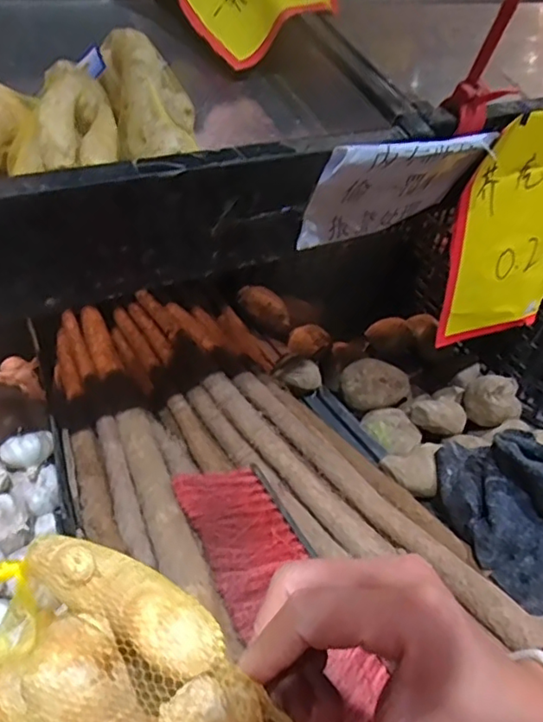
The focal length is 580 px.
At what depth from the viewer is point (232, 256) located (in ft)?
1.759

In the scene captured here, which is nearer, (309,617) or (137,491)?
(309,617)

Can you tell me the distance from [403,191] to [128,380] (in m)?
0.415

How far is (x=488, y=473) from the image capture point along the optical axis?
685 mm

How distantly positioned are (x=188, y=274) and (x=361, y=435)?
0.407 meters

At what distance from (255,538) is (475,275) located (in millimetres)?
409

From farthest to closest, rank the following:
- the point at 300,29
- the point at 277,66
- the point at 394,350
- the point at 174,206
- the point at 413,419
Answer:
the point at 394,350 → the point at 413,419 → the point at 277,66 → the point at 300,29 → the point at 174,206

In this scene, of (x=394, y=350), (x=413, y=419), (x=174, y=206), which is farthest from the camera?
(x=394, y=350)

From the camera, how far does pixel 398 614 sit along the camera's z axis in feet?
0.631

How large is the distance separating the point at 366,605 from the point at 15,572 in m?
0.148

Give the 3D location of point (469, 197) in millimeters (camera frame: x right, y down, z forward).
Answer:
(217, -179, 639)

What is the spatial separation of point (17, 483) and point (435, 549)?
17.63 inches

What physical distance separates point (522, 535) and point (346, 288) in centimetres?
64.6

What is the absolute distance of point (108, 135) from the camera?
0.426 meters

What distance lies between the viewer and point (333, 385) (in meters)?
0.985

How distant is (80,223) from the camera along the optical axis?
0.415 metres

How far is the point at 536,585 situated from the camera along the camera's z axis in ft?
1.976

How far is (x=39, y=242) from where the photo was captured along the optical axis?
0.412 meters

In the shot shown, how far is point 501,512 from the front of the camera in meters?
0.637

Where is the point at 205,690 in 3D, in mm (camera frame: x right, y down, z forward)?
(-22, 112, 198)

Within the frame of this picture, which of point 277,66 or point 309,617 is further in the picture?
point 277,66

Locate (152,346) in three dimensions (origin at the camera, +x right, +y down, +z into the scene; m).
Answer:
(-0.168, -0.020, 0.821)

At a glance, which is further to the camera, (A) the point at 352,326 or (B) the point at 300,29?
(A) the point at 352,326
